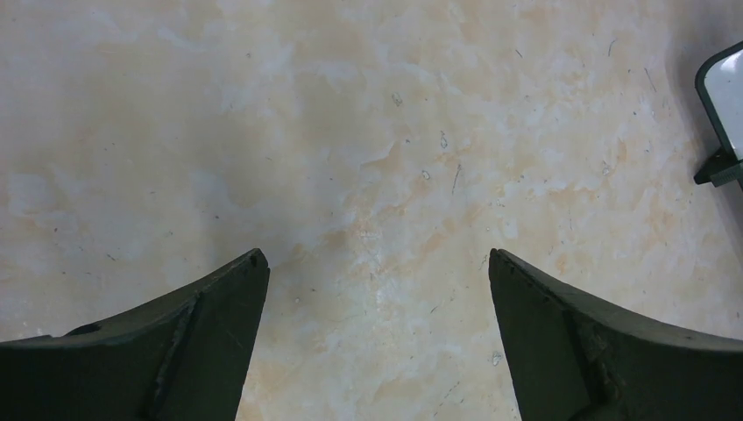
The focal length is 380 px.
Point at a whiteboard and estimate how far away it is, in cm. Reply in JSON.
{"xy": [725, 88], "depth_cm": 31.7}
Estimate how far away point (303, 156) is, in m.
0.20
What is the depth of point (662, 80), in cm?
33.2
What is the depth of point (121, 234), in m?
0.16
